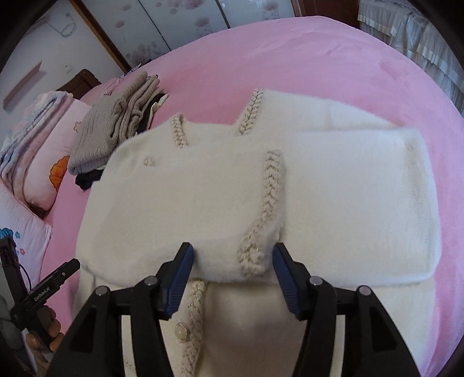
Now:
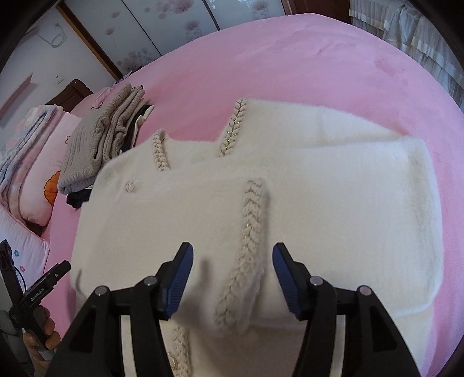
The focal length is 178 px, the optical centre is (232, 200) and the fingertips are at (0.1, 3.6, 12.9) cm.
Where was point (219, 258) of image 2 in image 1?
[241, 216]
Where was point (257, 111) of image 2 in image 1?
[272, 100]
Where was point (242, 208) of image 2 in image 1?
[262, 173]
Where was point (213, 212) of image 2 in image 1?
[234, 177]
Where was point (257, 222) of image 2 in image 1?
[277, 183]
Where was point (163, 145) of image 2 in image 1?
[182, 126]
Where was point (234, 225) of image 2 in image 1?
[255, 187]
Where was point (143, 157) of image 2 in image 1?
[162, 137]
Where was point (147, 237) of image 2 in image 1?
[166, 205]
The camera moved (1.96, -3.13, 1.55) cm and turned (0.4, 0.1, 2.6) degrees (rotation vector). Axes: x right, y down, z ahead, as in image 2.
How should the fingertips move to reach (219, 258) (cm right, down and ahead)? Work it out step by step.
Same point in image 1: (241, 216)
Lens distortion: small
Without the rotation = (241, 216) rotated by (-0.4, -0.1, -2.6) degrees = (241, 217)
Shift in y = 217 - 258 = -41 px
Pixels from centre = 217 - 200 = 17 px
Depth = (focal length * move down - pixels from centre * move ahead) / shift = (178 * (-3.13) - 17 * 1.55) / (-41) = (-557.14 - 26.35) / (-41) = -583.49 / (-41) = 14.2 cm
Right of the camera ≈ -1.1 cm
Down from the camera ≈ 4.9 cm
From the fingertips = (right, down, depth) - fingertips = (-1.1, 4.9, 14.2) - (0.1, 3.6, 12.9) = (-1.2, 1.3, 1.3) cm
Would closing now pinch that exact spot? maybe
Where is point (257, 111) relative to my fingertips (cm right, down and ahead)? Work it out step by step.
Same point in image 1: (272, 100)
Lens distortion: too large to triangulate
Depth by eye ≈ 20.9 cm
Right of the camera ≈ 3.3 cm
Down from the camera ≈ -11.5 cm
From the fingertips = (right, down, depth) - fingertips = (3.3, -11.5, 20.9) - (0.1, 3.6, 12.9) = (3.2, -15.1, 8.0) cm
Would closing now pinch that exact spot? no
